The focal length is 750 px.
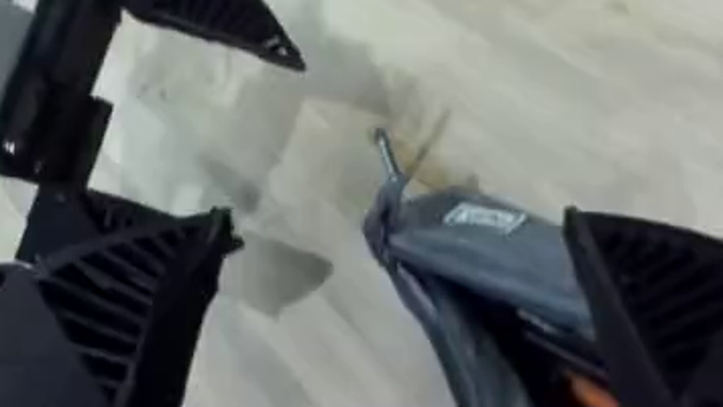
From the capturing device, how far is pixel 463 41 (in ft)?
1.484

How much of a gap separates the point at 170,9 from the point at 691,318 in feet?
1.005

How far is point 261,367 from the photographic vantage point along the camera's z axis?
0.473 metres

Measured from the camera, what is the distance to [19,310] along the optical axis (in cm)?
13.4

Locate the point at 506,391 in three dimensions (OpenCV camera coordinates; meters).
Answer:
(0.061, 0.080, 0.319)

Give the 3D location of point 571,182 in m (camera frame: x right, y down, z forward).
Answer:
(0.114, -0.012, 0.399)

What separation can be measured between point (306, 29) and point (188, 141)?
121 millimetres

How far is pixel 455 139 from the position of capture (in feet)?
1.445

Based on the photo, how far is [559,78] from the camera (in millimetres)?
416

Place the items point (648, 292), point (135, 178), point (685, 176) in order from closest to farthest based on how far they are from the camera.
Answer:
point (648, 292) < point (685, 176) < point (135, 178)

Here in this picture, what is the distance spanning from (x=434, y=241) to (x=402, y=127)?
0.458ft

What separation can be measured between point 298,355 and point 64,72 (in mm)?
214

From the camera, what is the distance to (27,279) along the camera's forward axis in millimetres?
142

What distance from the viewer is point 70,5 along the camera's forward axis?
1.161ft

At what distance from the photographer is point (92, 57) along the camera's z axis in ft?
1.216

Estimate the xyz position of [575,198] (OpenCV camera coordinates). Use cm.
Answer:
(11.5, -0.3, 39.6)

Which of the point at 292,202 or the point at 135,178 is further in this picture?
the point at 135,178

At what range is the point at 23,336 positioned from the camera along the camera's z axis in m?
0.128

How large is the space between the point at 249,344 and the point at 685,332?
380 mm

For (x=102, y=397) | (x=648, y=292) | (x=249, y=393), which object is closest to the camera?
(x=102, y=397)

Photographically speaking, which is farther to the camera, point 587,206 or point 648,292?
point 587,206

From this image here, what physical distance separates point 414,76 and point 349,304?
14.7cm
